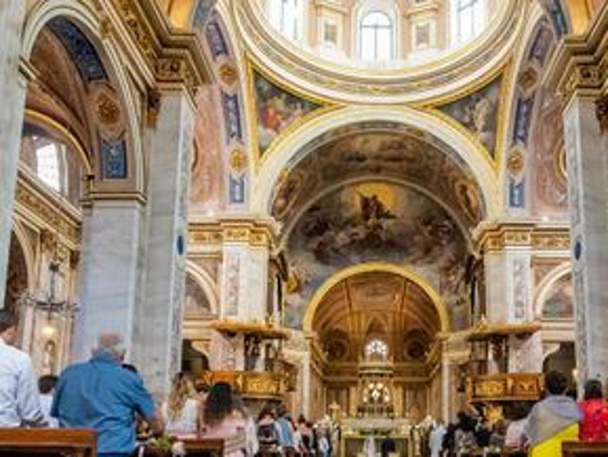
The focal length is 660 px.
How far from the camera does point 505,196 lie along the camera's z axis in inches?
781

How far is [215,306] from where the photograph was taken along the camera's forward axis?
65.7 feet

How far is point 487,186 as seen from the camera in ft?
66.0

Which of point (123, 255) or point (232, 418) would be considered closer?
point (232, 418)

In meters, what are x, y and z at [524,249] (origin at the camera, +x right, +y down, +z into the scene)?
(6.66, 0.65, 19.38)

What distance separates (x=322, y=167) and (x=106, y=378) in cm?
2043

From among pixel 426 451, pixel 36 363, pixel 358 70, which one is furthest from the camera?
pixel 426 451

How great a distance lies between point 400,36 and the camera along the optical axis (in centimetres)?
2321

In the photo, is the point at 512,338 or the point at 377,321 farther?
the point at 377,321

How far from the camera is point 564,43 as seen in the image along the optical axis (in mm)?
10667

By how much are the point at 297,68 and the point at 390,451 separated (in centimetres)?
1218

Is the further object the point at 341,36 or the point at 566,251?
the point at 341,36

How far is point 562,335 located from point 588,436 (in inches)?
602

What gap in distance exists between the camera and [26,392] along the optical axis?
342 cm

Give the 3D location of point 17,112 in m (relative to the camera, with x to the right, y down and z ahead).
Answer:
(-2.67, -1.03, 6.79)

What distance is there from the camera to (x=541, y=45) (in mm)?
18088

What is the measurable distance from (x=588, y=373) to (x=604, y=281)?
4.53 ft

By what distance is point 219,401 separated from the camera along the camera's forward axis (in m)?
5.86

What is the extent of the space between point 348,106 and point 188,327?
8488mm

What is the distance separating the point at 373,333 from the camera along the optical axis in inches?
1464

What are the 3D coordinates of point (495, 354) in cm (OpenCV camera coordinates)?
(576, 379, 1898)

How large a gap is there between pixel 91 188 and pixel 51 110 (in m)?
5.07

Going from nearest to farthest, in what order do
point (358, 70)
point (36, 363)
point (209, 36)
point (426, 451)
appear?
point (36, 363)
point (209, 36)
point (358, 70)
point (426, 451)
